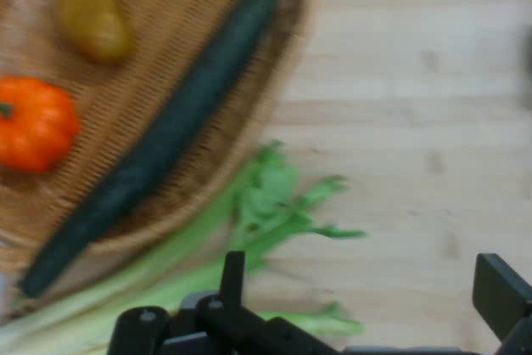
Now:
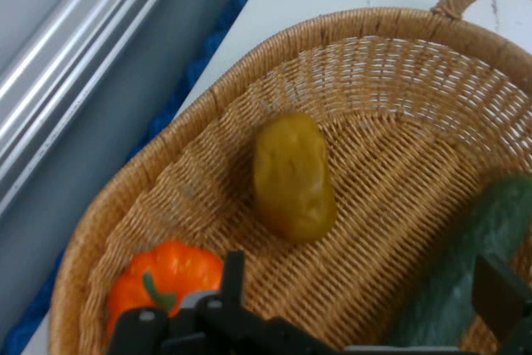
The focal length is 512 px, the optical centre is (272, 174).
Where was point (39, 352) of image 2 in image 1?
out of view
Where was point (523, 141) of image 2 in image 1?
out of view
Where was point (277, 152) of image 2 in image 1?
out of view
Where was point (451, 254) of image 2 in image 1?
[213, 41]
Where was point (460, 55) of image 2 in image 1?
out of view
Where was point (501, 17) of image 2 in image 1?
out of view
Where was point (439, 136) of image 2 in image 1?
out of view
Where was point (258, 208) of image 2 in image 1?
[74, 46]
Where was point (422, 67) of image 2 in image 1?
out of view
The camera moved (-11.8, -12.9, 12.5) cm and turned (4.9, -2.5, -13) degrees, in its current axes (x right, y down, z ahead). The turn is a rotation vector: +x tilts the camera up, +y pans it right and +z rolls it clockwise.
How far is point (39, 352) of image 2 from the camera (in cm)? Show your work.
Match in image 1: out of view, so can't triangulate
Depth ≈ 34.4 cm
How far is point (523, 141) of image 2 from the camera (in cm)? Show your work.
Match in image 1: out of view, so can't triangulate
Depth ≈ 36.4 cm
